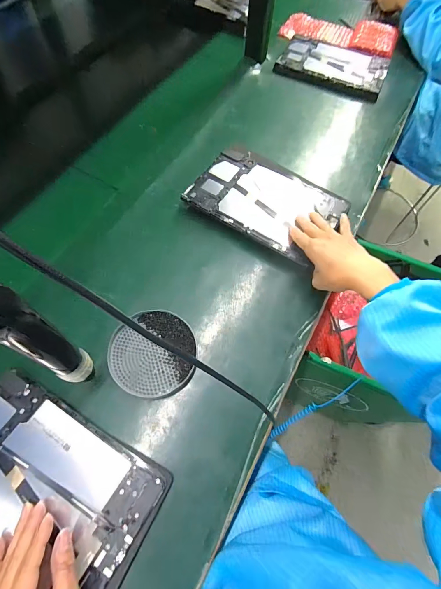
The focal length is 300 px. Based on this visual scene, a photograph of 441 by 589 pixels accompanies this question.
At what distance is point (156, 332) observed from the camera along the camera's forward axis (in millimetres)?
404

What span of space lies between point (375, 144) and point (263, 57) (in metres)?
0.32

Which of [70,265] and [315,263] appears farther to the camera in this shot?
[70,265]

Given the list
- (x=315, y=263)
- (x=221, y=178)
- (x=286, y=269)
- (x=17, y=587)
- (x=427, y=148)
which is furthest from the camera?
(x=427, y=148)

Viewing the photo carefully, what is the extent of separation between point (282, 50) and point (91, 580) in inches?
38.83

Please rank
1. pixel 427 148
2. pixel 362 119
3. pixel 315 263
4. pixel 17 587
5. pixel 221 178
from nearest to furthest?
pixel 17 587
pixel 315 263
pixel 221 178
pixel 362 119
pixel 427 148

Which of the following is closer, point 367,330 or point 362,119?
point 367,330

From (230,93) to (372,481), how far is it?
114.0 cm

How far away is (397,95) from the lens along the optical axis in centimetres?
65.7

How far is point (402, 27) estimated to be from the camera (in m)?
0.72

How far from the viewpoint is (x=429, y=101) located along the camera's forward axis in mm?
864

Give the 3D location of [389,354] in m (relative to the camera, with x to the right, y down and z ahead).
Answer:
(0.179, 0.064, 0.316)

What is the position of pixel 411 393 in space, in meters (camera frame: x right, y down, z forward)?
(0.206, 0.107, 0.323)

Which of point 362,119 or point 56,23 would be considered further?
point 56,23

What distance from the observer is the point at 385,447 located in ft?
3.05

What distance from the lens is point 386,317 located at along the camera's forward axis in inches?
12.69

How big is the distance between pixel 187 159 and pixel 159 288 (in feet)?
0.85

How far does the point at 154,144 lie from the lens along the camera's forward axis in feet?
1.91

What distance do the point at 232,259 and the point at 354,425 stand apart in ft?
2.71

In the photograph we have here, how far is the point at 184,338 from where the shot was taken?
1.325 ft

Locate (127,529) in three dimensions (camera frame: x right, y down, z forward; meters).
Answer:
(-0.097, 0.245, 0.313)

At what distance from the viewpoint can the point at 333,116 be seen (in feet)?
2.09

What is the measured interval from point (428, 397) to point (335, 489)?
79.9cm
